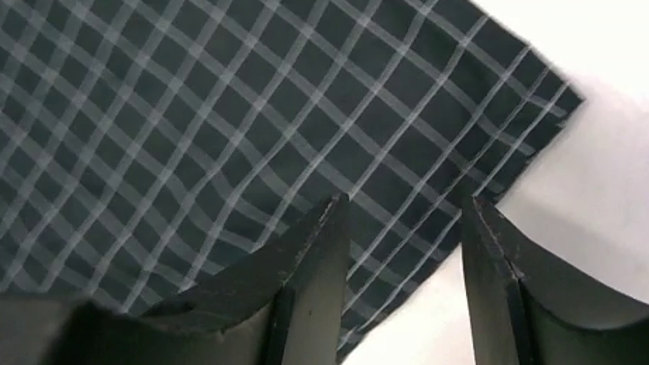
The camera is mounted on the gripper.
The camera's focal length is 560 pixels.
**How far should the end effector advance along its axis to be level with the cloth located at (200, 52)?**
Around 70 mm forward.

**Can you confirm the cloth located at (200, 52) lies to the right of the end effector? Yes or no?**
no

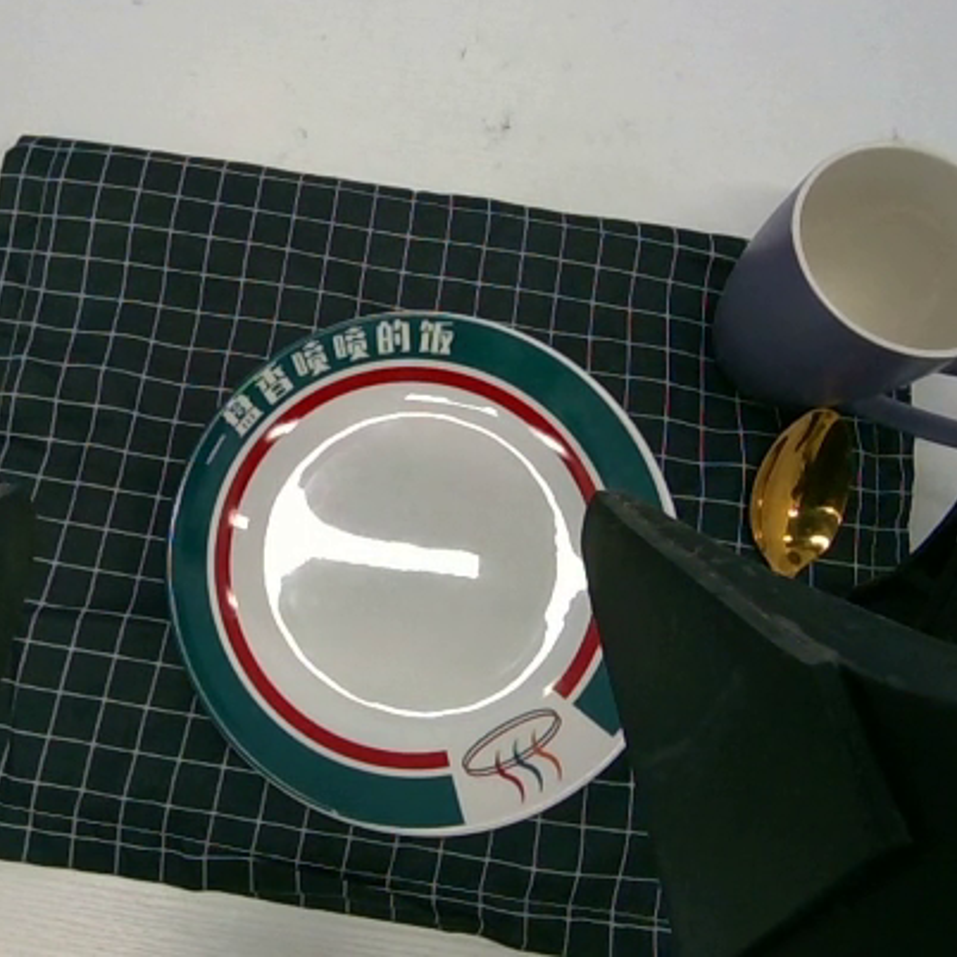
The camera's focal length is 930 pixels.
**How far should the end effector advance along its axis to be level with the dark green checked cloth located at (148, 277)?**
Around 212 mm forward.

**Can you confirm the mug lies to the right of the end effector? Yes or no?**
yes

